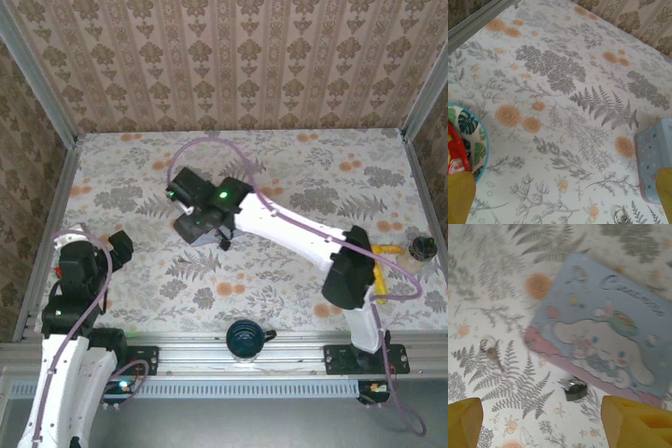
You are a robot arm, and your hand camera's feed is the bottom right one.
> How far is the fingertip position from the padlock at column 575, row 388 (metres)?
I estimate 0.180m.
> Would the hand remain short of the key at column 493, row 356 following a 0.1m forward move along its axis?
Yes.
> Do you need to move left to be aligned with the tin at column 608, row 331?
No.
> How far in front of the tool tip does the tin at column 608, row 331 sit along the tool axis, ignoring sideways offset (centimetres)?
11.8cm more.
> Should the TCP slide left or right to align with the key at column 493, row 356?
Left, that's it.
